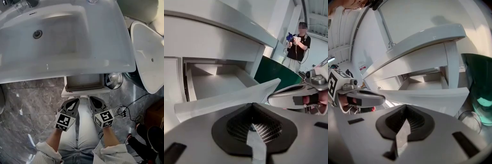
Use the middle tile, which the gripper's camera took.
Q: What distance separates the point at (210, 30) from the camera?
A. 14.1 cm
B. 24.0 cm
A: A. 14.1 cm
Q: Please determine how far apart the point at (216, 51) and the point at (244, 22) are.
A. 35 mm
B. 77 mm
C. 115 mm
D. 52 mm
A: C. 115 mm
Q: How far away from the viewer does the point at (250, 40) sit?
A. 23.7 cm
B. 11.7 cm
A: A. 23.7 cm
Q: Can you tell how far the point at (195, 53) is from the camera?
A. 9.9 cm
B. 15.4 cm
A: B. 15.4 cm
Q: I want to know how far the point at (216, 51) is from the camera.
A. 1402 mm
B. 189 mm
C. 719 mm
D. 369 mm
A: B. 189 mm
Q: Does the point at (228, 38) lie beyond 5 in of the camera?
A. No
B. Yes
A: B. Yes
